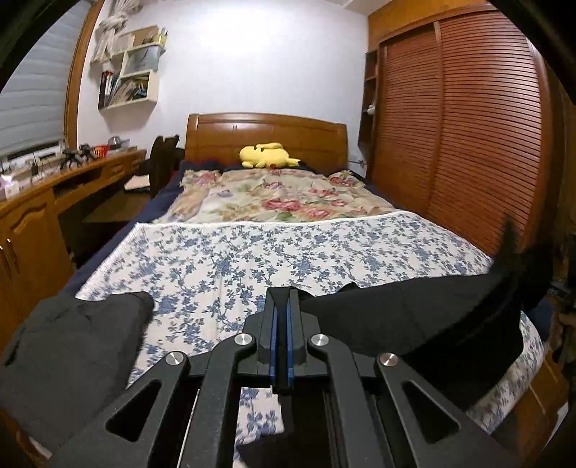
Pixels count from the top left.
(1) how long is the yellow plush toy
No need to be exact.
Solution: It measures roughly 0.4 m.
